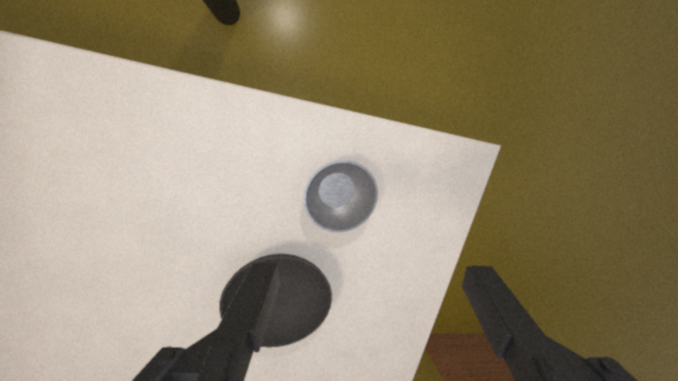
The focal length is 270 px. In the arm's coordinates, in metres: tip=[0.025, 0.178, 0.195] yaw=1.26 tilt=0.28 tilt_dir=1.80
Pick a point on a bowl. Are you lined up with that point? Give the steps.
Bowl: at (340, 196)
Spot straight below the gripper: (311, 161)
Error right in the picture ≈ 0.037 m
Error up in the picture ≈ -0.047 m
Picture right, in the arm's axes = (cos(yaw), sin(yaw)) = (cos(1.26), sin(1.26)) = (0.306, 0.952)
Picture up, in the arm's axes = (-sin(yaw), cos(yaw)) = (-0.952, 0.306)
Move = error right · picture right + error up · picture up = 0.037 · (0.306, 0.952) + (-0.047) · (-0.952, 0.306) = (0.056, 0.021) m
New position = tip + move = (0.025, 0.178) + (0.056, 0.021) = (0.081, 0.199) m
Distance to move = √(0.056² + 0.021²) = 0.060 m
Lined up (within 0.02 m)? 0.060 ≥ 0.02, so no
